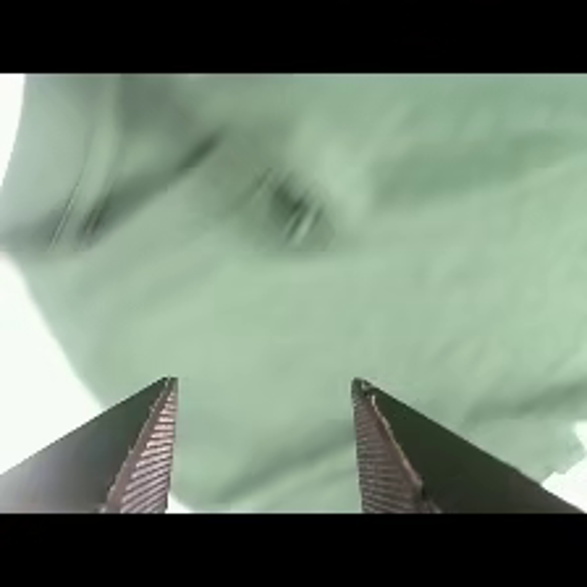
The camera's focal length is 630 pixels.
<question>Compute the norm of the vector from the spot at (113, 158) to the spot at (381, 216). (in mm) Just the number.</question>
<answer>108</answer>
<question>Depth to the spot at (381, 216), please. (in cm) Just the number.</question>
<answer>25.0</answer>
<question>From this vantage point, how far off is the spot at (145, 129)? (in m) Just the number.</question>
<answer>0.193</answer>
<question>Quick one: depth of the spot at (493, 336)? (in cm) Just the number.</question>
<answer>32.0</answer>
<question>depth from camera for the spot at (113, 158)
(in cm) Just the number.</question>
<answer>19.4</answer>
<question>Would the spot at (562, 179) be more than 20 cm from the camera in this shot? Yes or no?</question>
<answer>yes</answer>
